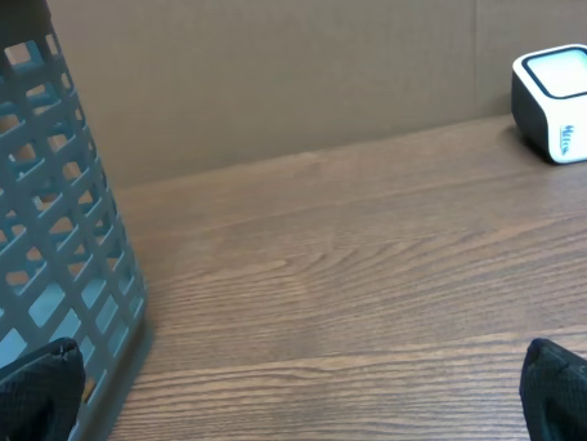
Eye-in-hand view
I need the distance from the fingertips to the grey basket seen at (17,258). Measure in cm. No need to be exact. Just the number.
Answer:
19
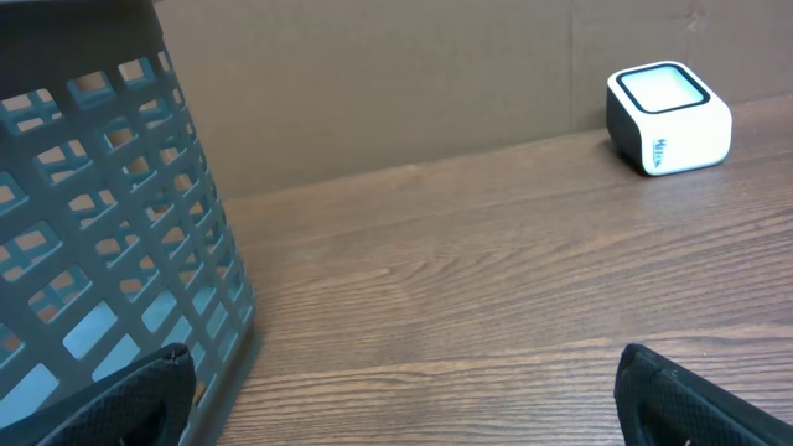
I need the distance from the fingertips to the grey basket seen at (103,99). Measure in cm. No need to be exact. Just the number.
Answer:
22
